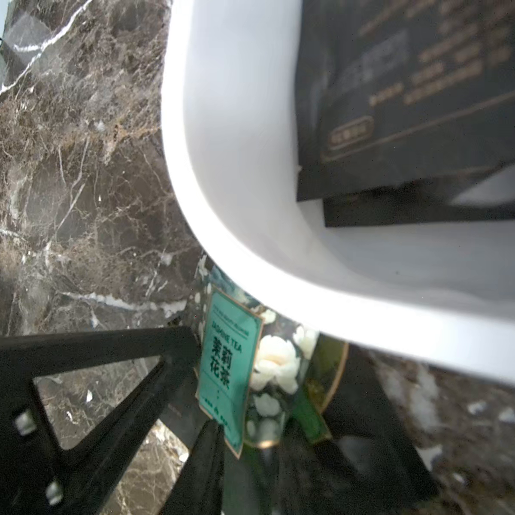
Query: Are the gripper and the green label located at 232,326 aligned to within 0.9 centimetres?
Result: nope
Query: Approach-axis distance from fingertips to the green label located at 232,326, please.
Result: 0.023 metres
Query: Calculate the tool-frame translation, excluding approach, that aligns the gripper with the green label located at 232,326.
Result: 0.006 metres to the left, 0.021 metres up
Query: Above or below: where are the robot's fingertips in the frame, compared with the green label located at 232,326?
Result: below
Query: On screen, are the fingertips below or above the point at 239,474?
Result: above
